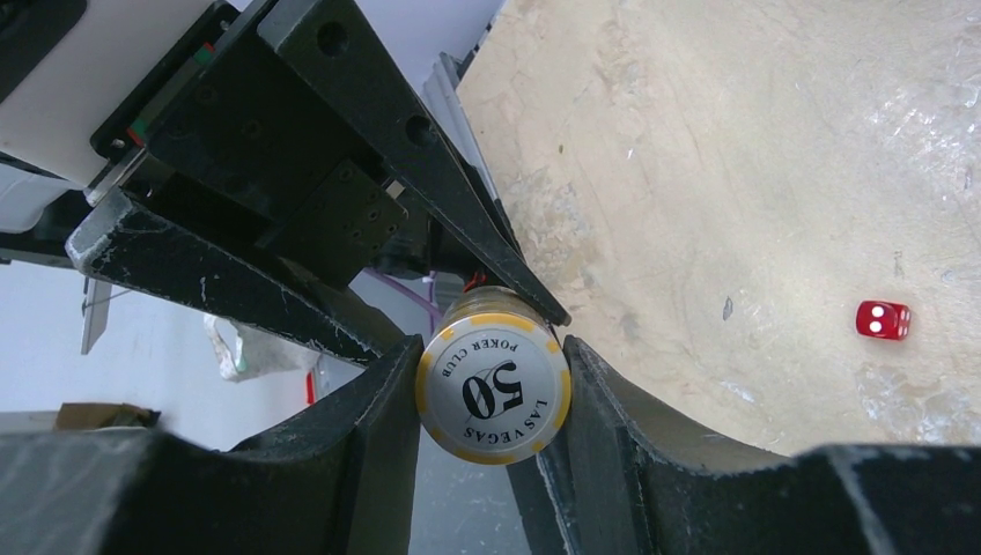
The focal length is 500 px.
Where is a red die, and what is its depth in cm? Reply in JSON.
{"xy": [884, 317], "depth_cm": 23.6}
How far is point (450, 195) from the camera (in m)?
0.15
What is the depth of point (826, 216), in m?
0.28
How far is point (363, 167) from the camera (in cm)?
17.2
